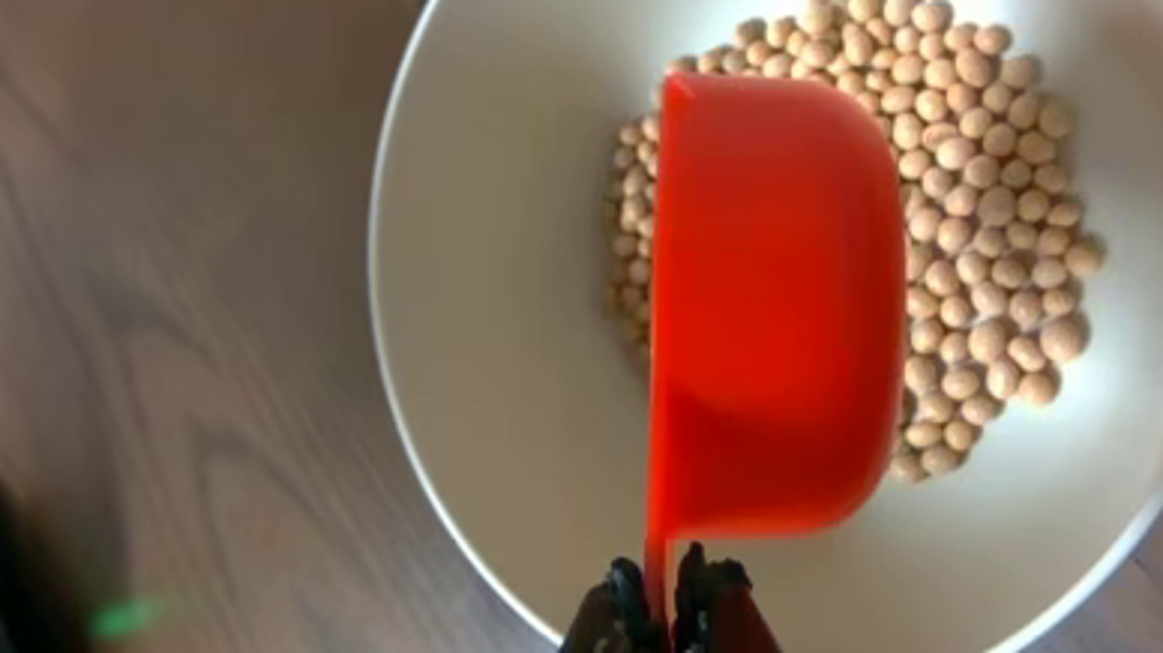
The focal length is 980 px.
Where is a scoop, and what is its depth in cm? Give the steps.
Pixel: (777, 208)
Endpoints: (772, 534), (784, 82)
Apparent size = sqrt((784 - 772)**2 + (534 - 82)**2) = 452 px
Actual size ~ 4.8 cm
Distance from the camera = focal length * actual size / apparent size = 980 * 4.8 / 452 = 10.4 cm
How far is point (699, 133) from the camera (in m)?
0.10
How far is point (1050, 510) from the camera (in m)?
0.17
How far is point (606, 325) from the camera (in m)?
0.25
